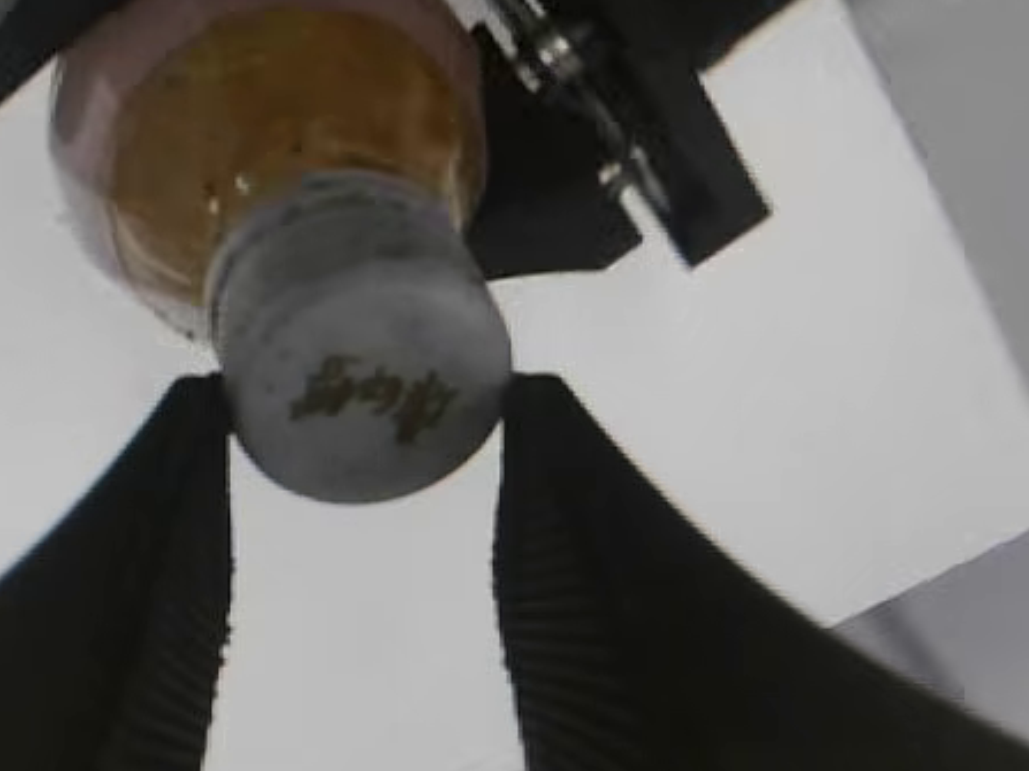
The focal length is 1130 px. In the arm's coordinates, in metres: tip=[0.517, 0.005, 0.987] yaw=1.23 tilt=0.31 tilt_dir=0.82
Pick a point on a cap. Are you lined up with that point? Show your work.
Cap: pixel (364, 369)
Where the gripper would land: (369, 464)
Gap right in the image ~ -0.003 m
Gap up in the image ~ 0.017 m
Image right, in the arm's axes = (cos(yaw), sin(yaw)) = (cos(1.23), sin(1.23)) = (0.334, 0.942)
Image up, in the arm's axes = (-sin(yaw), cos(yaw)) = (-0.942, 0.334)
Move = gap right * image right + gap up * image up = -0.003 * (0.334, 0.942) + 0.017 * (-0.942, 0.334) = (-0.017, 0.003) m
Target = tip + move = (0.517, 0.005) + (-0.017, 0.003) = (0.500, 0.008) m
Length of the move = sqrt((-0.017)**2 + 0.003**2) = 0.017 m
Lined up (within 0.02 m)? 0.017 < 0.02, so yes
